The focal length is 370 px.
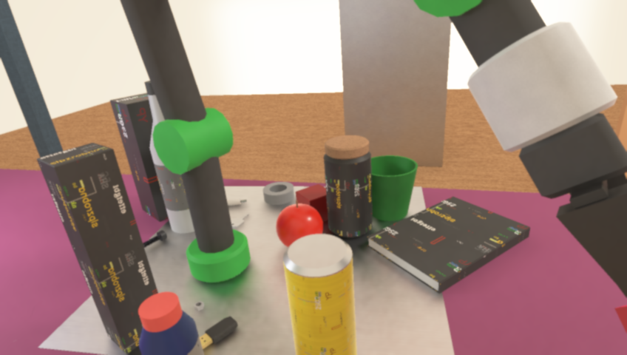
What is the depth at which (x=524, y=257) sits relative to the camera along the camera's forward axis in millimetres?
465

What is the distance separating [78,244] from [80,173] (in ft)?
0.23

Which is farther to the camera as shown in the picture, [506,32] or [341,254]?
[341,254]

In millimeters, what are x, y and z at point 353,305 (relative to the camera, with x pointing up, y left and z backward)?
(-101, -32, -295)

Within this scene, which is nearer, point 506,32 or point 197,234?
point 506,32

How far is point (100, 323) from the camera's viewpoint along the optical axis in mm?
419

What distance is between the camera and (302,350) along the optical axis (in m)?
0.30

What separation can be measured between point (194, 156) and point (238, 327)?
18.8 centimetres

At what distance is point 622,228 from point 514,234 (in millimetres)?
307

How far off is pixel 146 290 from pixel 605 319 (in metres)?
0.46

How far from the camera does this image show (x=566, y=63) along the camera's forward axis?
0.707 ft

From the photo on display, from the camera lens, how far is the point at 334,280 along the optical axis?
0.871 ft

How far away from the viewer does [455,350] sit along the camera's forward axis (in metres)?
0.35

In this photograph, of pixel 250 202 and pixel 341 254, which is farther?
pixel 250 202

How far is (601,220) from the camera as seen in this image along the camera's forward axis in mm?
201

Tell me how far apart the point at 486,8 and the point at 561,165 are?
0.356ft

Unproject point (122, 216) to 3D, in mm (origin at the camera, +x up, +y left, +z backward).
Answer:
(-36, 177, -344)

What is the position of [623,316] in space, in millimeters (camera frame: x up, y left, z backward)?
(-86, -194, -232)

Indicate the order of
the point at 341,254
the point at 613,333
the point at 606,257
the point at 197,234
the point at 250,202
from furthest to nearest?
the point at 250,202 > the point at 197,234 > the point at 613,333 > the point at 341,254 > the point at 606,257

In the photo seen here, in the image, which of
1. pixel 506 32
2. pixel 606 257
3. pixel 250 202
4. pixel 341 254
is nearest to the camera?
pixel 606 257

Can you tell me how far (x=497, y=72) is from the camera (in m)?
0.23

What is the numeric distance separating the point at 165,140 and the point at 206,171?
0.182ft

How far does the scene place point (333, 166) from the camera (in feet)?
1.62
